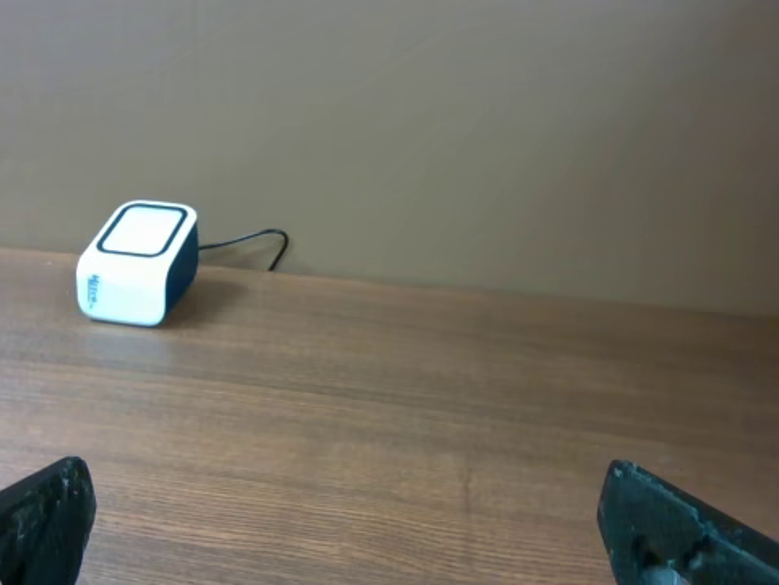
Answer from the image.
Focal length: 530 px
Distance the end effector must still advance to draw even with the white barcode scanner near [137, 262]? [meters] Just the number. 0.387
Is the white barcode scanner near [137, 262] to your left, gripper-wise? Yes
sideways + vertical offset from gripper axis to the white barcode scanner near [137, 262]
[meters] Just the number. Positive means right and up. -0.200, -0.110
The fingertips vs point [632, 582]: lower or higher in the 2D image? Higher
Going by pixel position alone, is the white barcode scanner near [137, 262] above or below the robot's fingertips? Above
